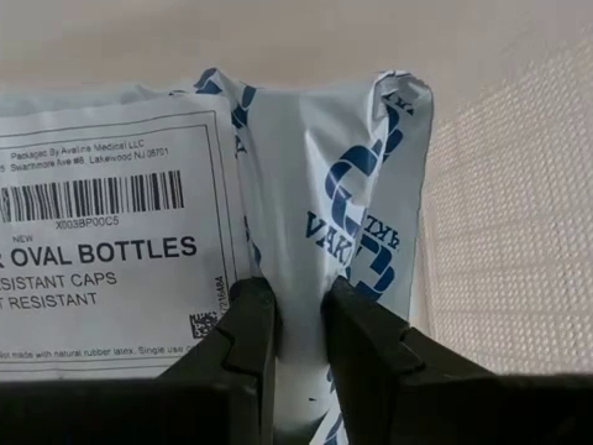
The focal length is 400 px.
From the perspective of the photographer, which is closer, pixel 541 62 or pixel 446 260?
pixel 541 62

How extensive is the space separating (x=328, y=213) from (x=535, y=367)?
0.548 ft

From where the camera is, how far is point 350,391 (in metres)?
0.082

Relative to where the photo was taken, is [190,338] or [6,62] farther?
[6,62]

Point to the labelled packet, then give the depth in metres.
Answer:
(62, 235), 0.102 metres

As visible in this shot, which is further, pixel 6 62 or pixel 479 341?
pixel 479 341

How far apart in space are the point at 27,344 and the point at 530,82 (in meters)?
0.244

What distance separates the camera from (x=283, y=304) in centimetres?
9.6

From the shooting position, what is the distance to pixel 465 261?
0.244 metres

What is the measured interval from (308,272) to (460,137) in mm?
192

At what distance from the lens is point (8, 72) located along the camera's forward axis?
0.637 feet

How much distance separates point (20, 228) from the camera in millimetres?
102

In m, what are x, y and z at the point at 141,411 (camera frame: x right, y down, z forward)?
(-0.014, 0.017, 0.034)

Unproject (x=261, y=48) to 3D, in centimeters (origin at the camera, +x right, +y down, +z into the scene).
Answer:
(-1.8, -8.6, 19.8)

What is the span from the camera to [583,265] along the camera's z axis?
18.6 cm

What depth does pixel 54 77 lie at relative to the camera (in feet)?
0.665

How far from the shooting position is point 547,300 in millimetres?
199

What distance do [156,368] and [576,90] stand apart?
0.212 m
